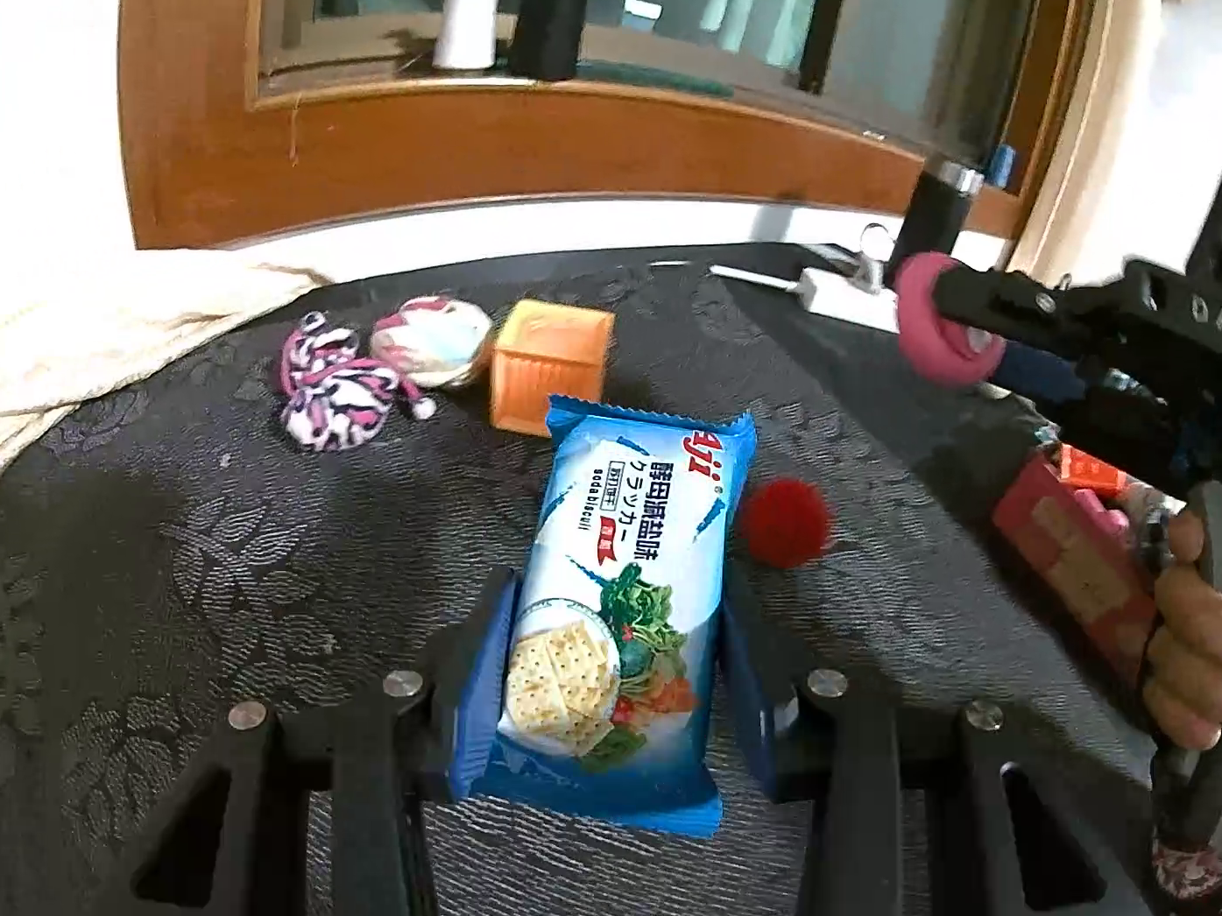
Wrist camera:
When the orange cube at [552, 368] is spotted before the pink foam tube during a straight side-to-side glance across the photo, toward which side, right or left, is the glance moving? Right.
If a pointer landed on the blue cracker packet at [635, 569] when it was meant for the pastel ball, which direction would correct it, right or left? Left.
Hit the pink foam tube sideways toward the nearest side edge of the frame. Which way is that, left or right? Right.
Suppose the red pompom stays put and the orange cube at [552, 368] gets nudged toward it. Seen from the camera, does the orange cube at [552, 368] slide right or left? Right.
Would shifting the pastel ball a little to the right in the picture bring it closer to the red pompom there? Yes.
